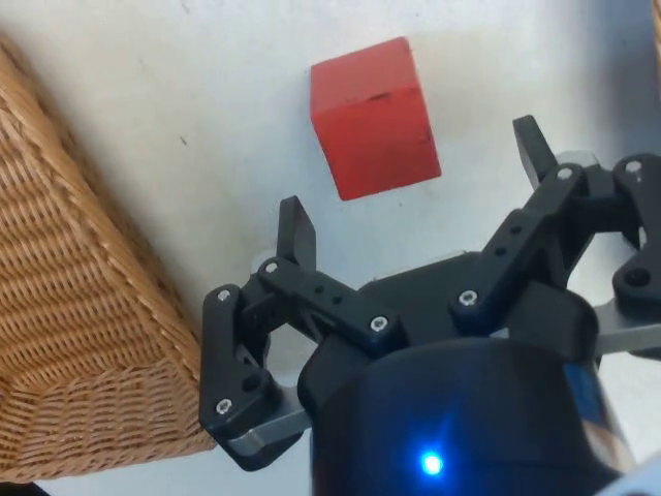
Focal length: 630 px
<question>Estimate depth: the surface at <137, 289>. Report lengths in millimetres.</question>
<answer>315 millimetres</answer>
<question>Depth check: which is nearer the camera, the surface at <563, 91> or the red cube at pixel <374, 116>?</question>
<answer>the red cube at pixel <374, 116></answer>
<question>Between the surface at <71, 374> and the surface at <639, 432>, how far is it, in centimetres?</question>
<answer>43.3 centimetres</answer>
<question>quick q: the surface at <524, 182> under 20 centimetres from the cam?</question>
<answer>nope</answer>
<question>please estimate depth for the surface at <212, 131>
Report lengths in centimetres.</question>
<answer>32.9 centimetres</answer>
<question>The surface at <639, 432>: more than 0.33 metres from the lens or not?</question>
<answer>yep</answer>
